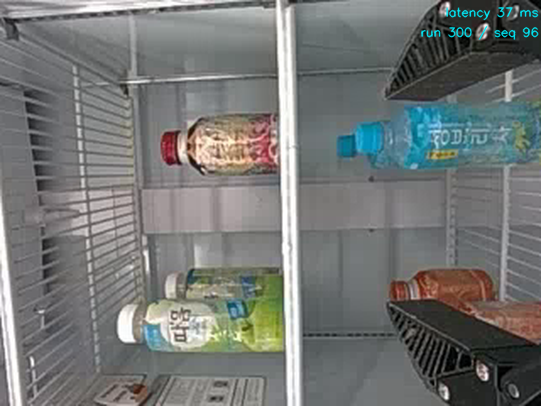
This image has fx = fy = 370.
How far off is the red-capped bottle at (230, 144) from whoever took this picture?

37.7 cm

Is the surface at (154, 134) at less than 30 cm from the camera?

Nope

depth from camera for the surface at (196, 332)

36.1 cm

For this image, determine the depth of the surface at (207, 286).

51.5 cm

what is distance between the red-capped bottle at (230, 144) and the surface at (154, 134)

35.2 cm

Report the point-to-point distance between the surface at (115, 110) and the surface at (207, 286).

36.7 cm

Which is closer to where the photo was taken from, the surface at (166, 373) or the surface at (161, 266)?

The surface at (166, 373)

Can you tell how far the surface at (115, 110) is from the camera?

64.9 cm

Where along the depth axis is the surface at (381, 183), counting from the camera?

65.8 cm

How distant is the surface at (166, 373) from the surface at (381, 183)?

47.1 cm

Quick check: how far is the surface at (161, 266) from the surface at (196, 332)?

37.3 cm

